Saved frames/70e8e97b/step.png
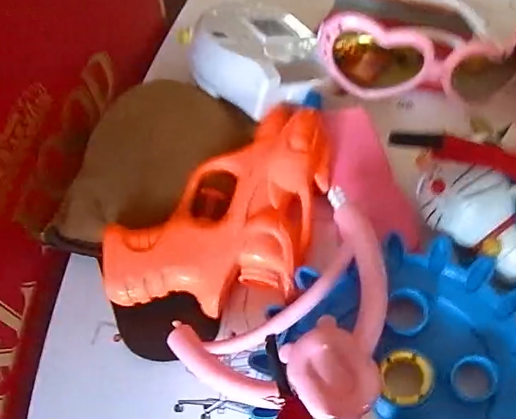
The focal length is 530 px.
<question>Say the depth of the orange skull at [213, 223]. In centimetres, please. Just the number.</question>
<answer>23.5</answer>
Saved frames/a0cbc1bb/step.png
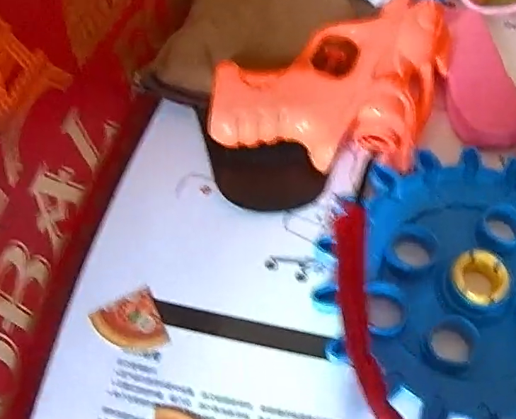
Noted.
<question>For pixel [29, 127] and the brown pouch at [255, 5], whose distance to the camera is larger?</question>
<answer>brown pouch at [255, 5]</answer>
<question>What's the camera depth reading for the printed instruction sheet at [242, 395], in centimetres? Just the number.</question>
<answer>18.2</answer>
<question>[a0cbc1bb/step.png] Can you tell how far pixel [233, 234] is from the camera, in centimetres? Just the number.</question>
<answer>21.9</answer>
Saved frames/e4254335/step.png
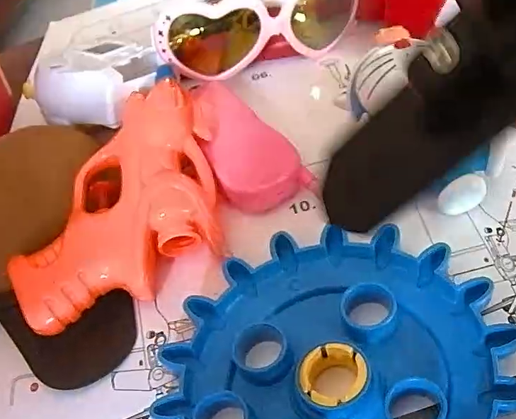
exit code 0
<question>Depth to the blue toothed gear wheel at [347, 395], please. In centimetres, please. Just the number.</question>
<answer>15.9</answer>
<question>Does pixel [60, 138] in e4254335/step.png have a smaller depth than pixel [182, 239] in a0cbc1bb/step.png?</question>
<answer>no</answer>
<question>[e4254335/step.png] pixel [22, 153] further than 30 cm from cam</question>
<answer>no</answer>
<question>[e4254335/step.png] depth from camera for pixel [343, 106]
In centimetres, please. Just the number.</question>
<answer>27.0</answer>
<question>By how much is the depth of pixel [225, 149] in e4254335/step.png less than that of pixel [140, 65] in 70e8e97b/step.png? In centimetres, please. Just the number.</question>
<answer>10.5</answer>
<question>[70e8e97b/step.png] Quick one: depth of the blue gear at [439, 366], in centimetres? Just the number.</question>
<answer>19.8</answer>
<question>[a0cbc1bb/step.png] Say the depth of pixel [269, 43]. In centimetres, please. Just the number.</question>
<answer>24.2</answer>
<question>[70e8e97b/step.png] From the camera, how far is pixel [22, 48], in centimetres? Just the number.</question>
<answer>22.1</answer>
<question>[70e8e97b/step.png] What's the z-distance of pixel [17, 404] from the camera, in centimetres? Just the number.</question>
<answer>22.8</answer>
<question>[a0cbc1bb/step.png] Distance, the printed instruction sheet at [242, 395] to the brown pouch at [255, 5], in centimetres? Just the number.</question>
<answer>18.2</answer>
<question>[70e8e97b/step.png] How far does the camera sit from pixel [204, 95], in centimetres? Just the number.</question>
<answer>28.7</answer>
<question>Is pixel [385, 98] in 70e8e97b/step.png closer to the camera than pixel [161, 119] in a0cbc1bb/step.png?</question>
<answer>no</answer>
